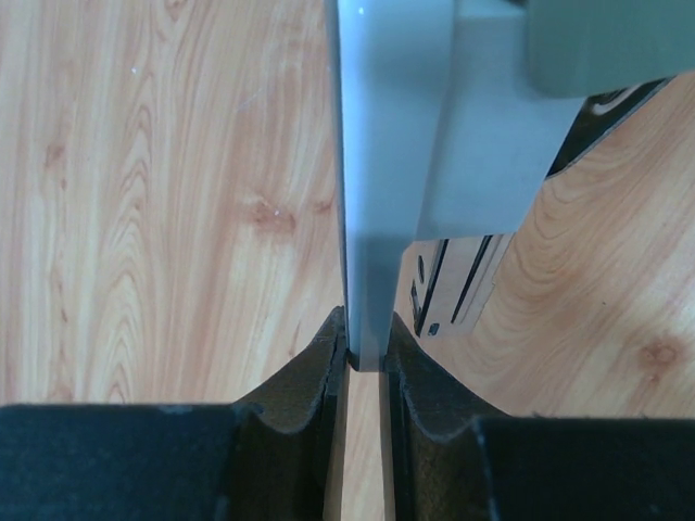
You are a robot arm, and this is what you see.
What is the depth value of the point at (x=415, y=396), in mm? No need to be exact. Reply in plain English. 80 millimeters or so.
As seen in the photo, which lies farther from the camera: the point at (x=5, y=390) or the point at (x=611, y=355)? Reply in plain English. The farther one is the point at (x=5, y=390).
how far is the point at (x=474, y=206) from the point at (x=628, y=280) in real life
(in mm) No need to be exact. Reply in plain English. I get 117 millimeters.
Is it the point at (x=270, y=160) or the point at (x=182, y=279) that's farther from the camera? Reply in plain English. It's the point at (x=182, y=279).
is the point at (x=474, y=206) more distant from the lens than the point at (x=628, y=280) no
